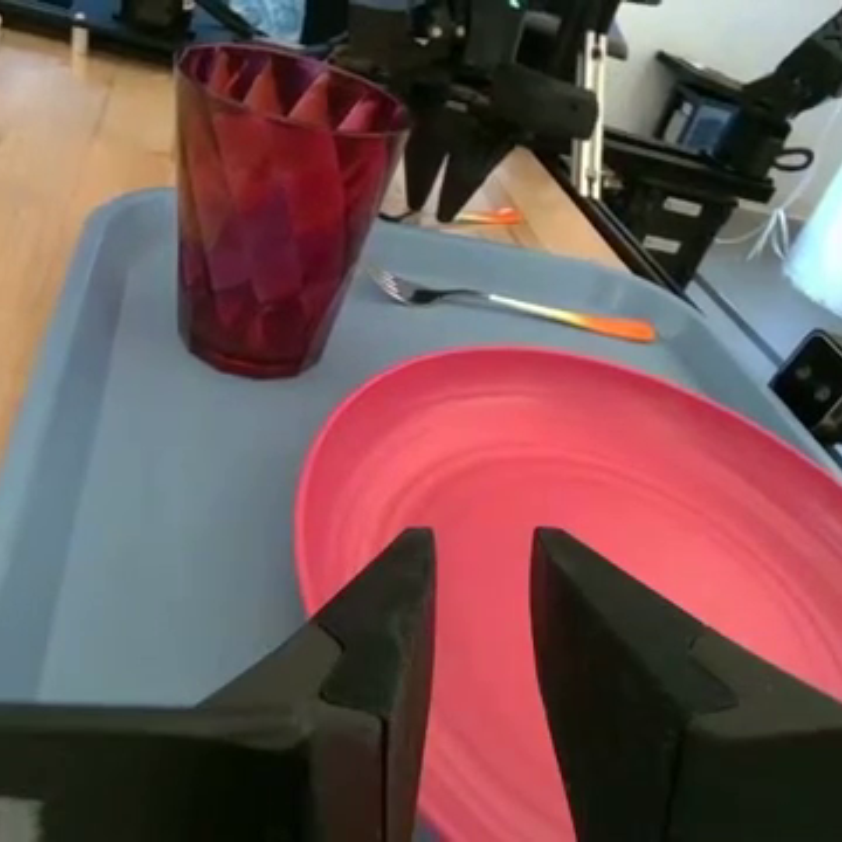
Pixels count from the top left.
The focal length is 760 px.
1. Taking x to grow rightward, would the offset dx = x_centre - x_object for the cup be negative or positive?
positive
2. Turning the photo upside down by flipping it top to bottom, on which side would the cup appear, left or right?
left
